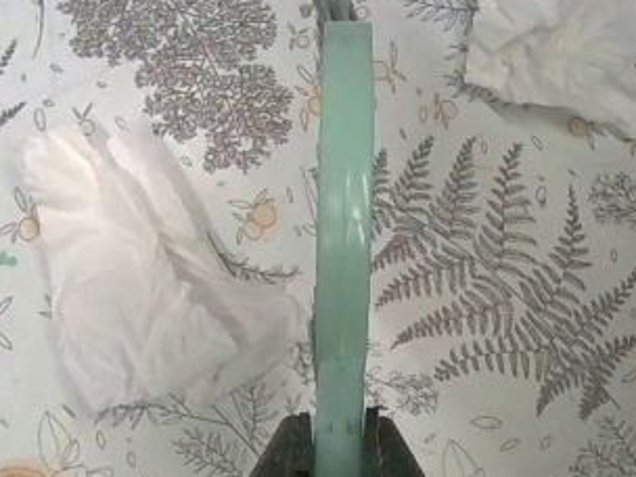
what is distance of the brush located at (344, 237) to the camera
A: 25.2 centimeters
B: 14.7 centimeters
=> B
what is distance of point (21, 97) to the camera
A: 37.1 centimeters
B: 21.2 centimeters
C: 6.9 centimeters
D: 12.1 centimeters
=> A
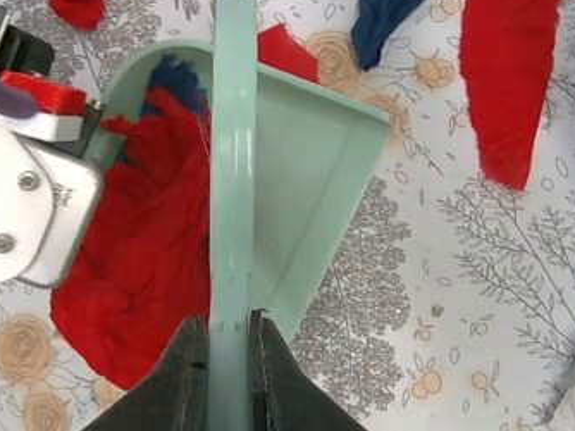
what is distance of the green brush located at (234, 169) to the camera
A: 14.3 centimeters
B: 9.1 centimeters
=> A
what is distance of the red strip located at (510, 66) to the camera
A: 14.2 centimeters
B: 22.9 centimeters
C: 59.7 centimeters
D: 37.0 centimeters
=> D
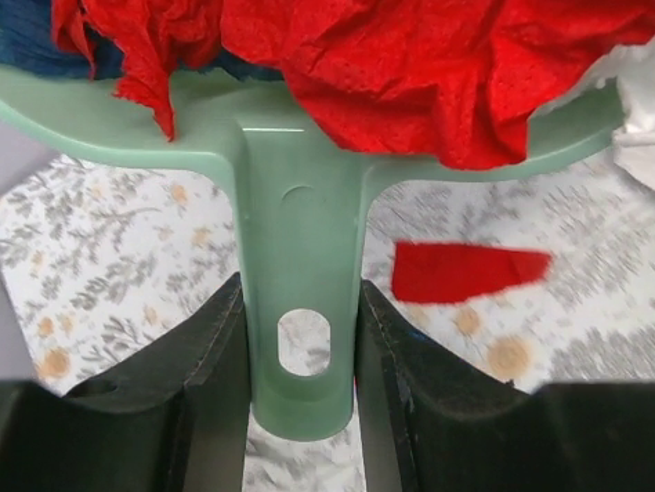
what is distance of the handle located at (301, 288) to the camera
A: 8.2 centimeters
B: 11.9 centimeters
=> B
what is distance of point (578, 130) to the camera
A: 9.5 centimeters
B: 6.7 centimeters
=> A
